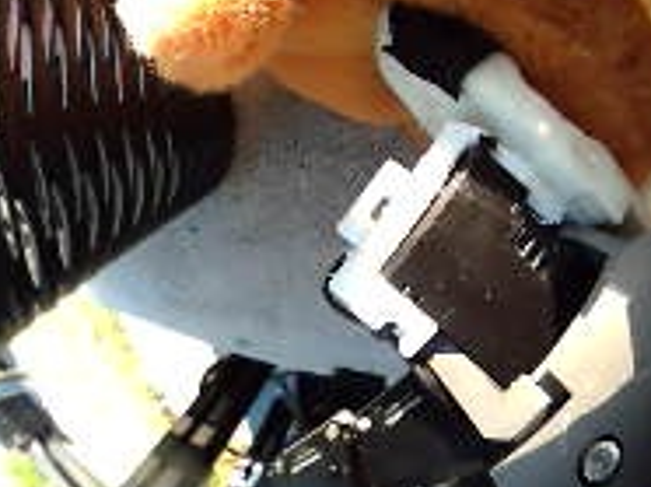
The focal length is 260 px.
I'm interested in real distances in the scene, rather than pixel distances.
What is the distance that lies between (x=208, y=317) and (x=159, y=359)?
1.522 meters

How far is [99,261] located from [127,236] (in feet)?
0.042

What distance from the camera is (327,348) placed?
0.562 ft

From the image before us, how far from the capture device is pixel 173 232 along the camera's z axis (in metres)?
0.160

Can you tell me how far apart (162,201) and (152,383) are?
2.097 metres

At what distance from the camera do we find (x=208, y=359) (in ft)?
3.613

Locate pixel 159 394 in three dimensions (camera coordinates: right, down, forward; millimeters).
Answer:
(-1182, 1156, 1552)

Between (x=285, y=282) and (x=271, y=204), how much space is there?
4.8 cm

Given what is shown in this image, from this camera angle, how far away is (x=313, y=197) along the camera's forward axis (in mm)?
128

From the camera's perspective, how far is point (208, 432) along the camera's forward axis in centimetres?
20.8

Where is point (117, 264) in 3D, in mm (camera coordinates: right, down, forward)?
(-190, 20, 196)

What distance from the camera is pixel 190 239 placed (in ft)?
0.522

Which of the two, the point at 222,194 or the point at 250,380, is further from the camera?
the point at 250,380

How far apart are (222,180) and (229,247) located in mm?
42

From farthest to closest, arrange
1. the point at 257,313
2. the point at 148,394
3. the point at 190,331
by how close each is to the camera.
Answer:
the point at 148,394
the point at 190,331
the point at 257,313

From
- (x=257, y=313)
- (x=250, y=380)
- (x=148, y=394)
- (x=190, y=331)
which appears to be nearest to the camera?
(x=257, y=313)

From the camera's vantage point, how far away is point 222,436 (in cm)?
21.6

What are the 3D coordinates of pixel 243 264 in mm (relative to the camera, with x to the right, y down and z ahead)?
(-50, 13, 157)

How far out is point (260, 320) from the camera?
0.175 metres

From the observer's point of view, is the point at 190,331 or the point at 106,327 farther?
the point at 106,327

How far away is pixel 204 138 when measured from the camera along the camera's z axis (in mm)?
99

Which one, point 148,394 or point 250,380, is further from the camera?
point 148,394

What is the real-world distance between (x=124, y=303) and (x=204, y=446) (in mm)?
171
